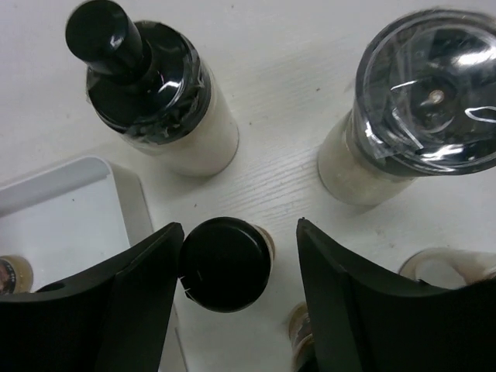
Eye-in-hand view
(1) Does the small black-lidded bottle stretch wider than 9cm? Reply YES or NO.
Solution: NO
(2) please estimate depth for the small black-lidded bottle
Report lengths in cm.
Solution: Around 12.9cm
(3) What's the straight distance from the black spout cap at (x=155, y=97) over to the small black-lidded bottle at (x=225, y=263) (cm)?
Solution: Around 8.0cm
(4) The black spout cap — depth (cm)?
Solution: Around 13.7cm
